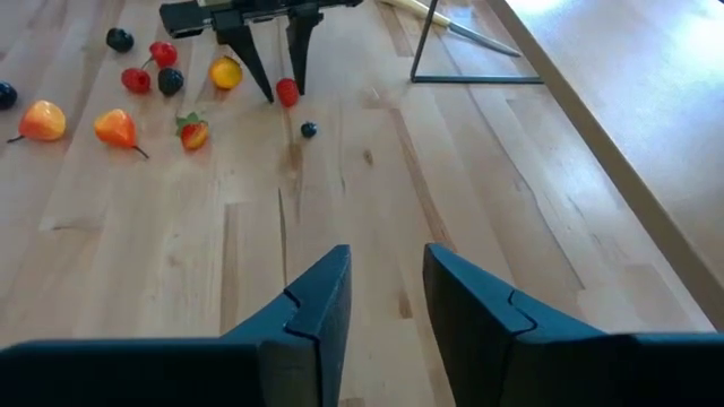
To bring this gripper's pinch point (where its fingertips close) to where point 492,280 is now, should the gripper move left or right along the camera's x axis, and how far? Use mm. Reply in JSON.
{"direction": "right", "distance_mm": 19}

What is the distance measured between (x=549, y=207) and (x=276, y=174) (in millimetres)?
248

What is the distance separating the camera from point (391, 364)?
240mm

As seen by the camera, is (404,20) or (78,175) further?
(404,20)

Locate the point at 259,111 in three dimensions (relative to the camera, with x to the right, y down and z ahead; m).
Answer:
(-0.099, -0.089, 0.367)

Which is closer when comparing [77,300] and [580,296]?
[77,300]

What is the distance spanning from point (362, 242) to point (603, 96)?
183 mm

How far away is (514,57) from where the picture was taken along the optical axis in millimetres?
485

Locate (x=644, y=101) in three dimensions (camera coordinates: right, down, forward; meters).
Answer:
(0.152, -0.053, 0.195)

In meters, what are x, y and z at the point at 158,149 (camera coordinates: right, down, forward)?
(-0.176, -0.045, 0.323)

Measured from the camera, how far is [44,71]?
365mm

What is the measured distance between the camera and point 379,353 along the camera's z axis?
9.58 inches

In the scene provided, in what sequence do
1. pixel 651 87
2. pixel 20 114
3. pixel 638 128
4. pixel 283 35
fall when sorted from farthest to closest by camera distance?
pixel 283 35 → pixel 20 114 → pixel 651 87 → pixel 638 128

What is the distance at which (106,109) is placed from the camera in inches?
13.55

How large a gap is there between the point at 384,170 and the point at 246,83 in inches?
7.07

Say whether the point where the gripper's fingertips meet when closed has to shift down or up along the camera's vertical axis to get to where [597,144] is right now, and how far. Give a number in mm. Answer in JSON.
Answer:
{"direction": "up", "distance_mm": 47}

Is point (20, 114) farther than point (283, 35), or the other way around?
point (283, 35)

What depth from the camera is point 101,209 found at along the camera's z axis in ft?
0.924

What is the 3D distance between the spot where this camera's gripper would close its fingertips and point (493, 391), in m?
0.047

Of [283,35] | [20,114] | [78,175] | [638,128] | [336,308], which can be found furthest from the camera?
[283,35]

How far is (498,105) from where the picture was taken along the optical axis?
1.375ft

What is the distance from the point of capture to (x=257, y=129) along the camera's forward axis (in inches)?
13.83

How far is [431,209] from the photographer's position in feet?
1.048

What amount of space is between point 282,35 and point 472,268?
17.33 inches

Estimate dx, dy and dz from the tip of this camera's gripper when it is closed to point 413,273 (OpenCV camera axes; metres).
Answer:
(0.031, 0.036, 0.172)

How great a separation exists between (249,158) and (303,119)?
72 mm

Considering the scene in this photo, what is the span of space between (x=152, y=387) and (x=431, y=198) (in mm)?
304
